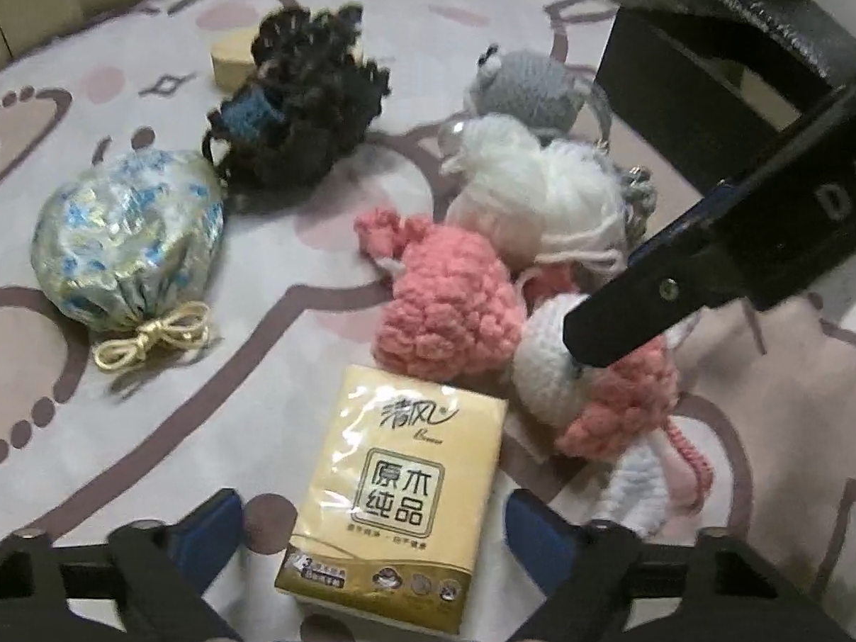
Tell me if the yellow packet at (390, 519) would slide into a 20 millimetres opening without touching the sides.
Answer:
no
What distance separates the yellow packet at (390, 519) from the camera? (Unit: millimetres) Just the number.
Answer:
144
